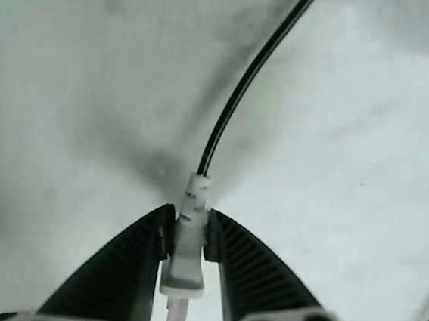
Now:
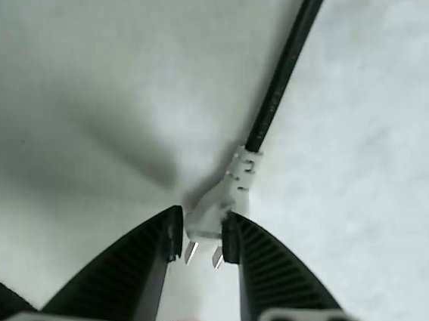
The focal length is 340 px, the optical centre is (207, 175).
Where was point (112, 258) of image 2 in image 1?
on the gripper
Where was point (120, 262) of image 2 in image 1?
on the gripper
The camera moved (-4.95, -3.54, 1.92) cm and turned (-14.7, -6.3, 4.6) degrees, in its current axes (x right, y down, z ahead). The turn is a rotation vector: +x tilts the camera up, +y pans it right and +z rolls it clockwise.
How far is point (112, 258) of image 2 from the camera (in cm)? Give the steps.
Same point in image 1: it moves with the camera, so can't triangulate
Depth ~ 10.0 cm
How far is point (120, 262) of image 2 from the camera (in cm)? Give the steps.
Same point in image 1: it moves with the camera, so can't triangulate
Depth ~ 9.9 cm
